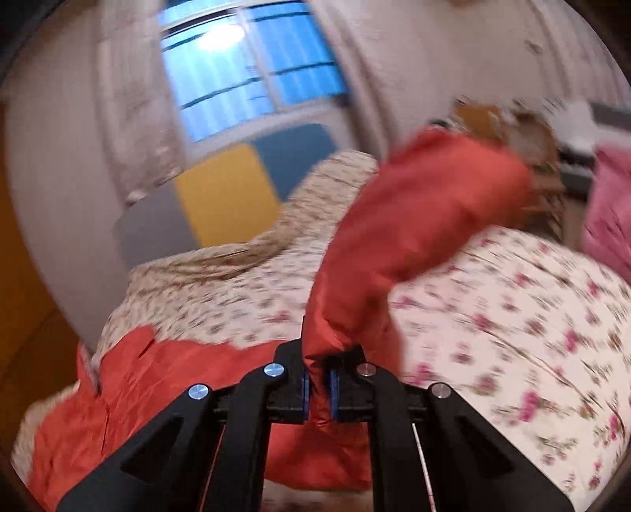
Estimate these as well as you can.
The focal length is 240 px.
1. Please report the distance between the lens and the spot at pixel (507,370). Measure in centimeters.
17.3
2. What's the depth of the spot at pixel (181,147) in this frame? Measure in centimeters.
102.9
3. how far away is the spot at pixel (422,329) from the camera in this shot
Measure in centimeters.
27.4
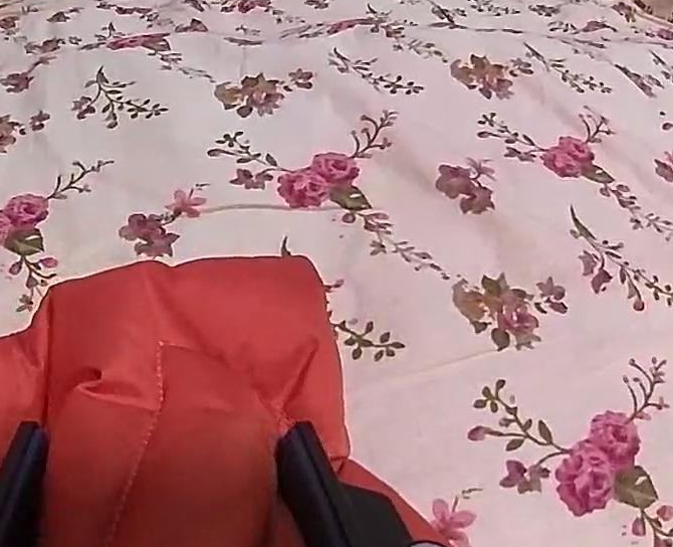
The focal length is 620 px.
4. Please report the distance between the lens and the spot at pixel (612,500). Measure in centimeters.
13.5
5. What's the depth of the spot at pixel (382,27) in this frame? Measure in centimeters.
26.9
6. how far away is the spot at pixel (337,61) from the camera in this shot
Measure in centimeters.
24.7
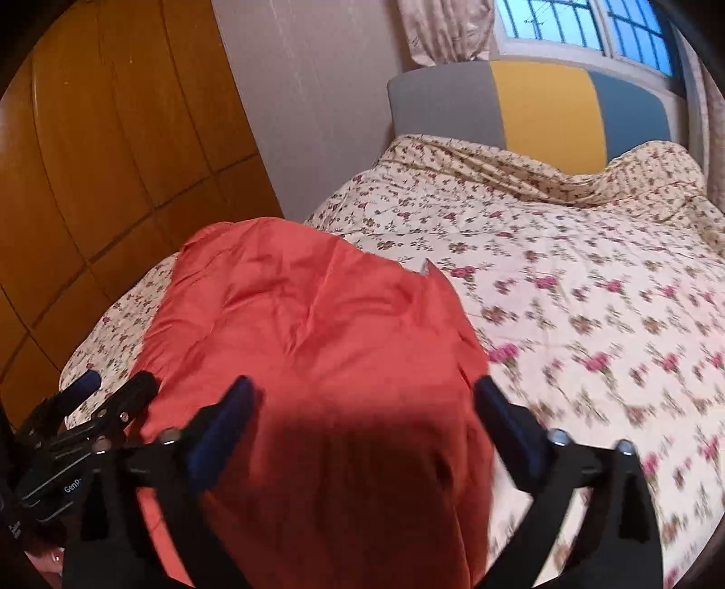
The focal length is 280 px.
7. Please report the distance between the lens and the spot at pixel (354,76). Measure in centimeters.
98.8
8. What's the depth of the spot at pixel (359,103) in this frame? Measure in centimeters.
108.6
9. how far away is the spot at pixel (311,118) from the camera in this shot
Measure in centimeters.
121.7
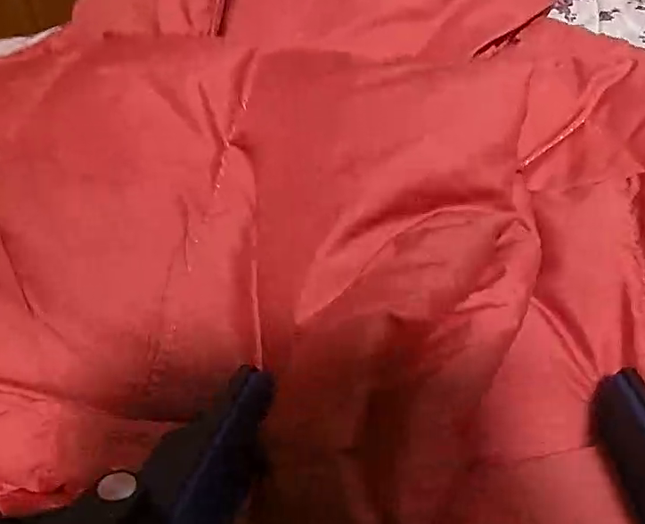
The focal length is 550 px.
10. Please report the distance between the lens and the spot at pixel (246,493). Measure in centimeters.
8.8
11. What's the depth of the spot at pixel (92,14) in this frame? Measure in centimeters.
17.3
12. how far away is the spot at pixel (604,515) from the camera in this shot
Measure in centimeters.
7.4
